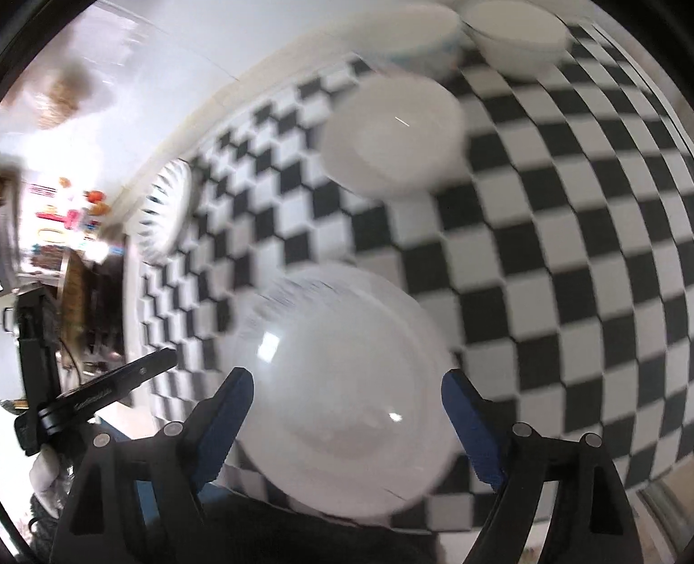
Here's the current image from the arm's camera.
depth of the black-and-white checkered cloth at <551, 260>
Roughly is fine. It may not be in the frame, in which case answer 'absent'. -> 7 inches
Locate a plain white bowl and estimate the distance from the camera (inches). It may not be in the frame, in which case answer 'absent'. -> <393, 134>, 10 inches
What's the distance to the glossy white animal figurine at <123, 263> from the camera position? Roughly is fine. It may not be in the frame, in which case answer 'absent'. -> absent
